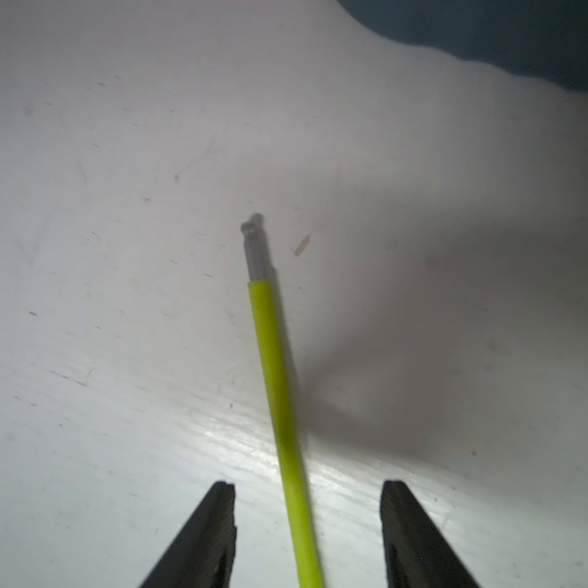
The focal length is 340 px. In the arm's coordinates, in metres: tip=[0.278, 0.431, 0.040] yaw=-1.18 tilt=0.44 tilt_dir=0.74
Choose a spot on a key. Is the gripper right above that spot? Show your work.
Key: at (276, 381)
Going straight down, the gripper lands at: (319, 450)
Gap right in the picture ≈ -0.014 m
Gap up in the picture ≈ 0.024 m
Picture right, in the arm's axes = (cos(yaw), sin(yaw)) = (cos(-1.18), sin(-1.18)) = (0.381, -0.925)
Picture up, in the arm's axes = (-sin(yaw), cos(yaw)) = (0.925, 0.381)
Move = gap right * picture right + gap up * picture up = -0.014 * (0.381, -0.925) + 0.024 * (0.925, 0.381) = (0.017, 0.022) m
New position = tip + move = (0.278, 0.431) + (0.017, 0.022) = (0.295, 0.453) m
Length of the move = sqrt(0.017^2 + 0.022^2) = 0.028 m
Lined up (within 0.02 m)? 0.028 >= 0.02, so no
